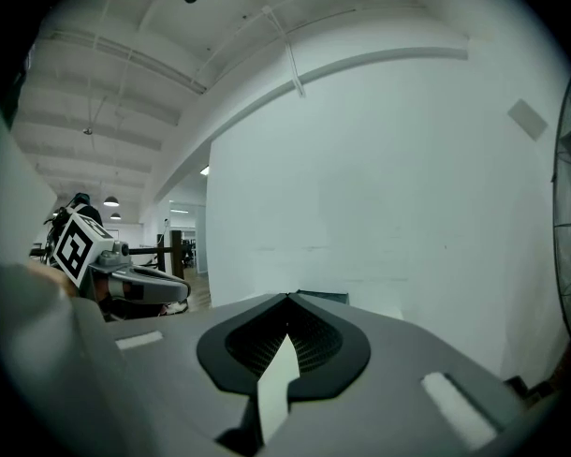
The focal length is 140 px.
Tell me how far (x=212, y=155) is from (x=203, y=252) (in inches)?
149.03

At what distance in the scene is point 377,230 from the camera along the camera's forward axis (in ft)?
1.635

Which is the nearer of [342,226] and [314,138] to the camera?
[342,226]

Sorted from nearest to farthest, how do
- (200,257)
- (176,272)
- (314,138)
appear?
(314,138)
(176,272)
(200,257)

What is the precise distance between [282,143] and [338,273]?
2.495 feet

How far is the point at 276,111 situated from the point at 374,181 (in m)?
0.786

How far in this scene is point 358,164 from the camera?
0.538 meters

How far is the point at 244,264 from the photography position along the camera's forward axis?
875 mm

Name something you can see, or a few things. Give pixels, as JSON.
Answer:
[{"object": "box", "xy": [322, 296]}]

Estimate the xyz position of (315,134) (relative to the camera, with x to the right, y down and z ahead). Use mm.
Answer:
(155, -490, 645)

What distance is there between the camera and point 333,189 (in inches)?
23.54

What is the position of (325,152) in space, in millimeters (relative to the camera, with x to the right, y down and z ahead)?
(191, -370, 619)

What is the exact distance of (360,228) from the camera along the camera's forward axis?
53.4cm

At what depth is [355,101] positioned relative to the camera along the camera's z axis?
529 millimetres

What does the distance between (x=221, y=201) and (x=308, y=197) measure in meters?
0.722

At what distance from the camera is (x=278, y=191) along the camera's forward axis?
755mm

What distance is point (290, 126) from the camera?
28.66 inches

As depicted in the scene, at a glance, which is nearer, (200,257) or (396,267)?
(396,267)
